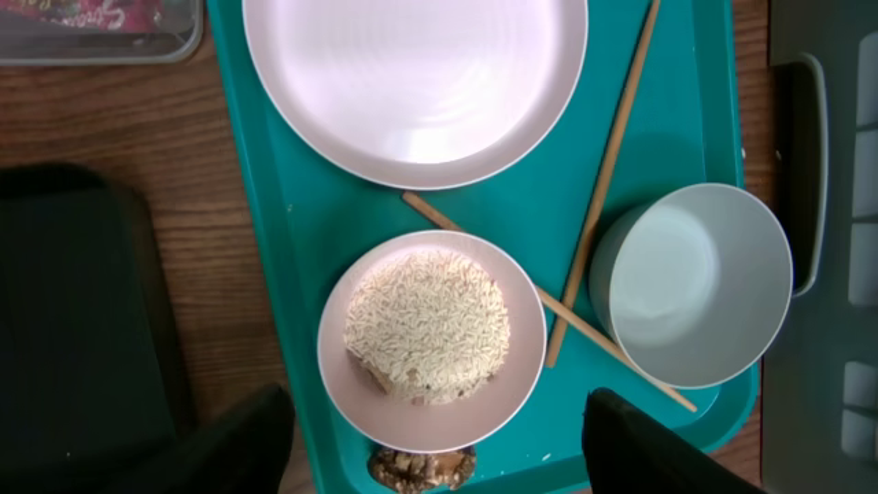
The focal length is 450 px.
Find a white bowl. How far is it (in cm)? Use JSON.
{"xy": [690, 276], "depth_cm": 29.8}
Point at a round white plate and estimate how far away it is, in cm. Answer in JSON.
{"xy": [419, 87], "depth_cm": 25.7}
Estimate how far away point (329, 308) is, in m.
0.225
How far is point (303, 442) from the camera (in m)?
0.275
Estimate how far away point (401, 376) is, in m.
0.261
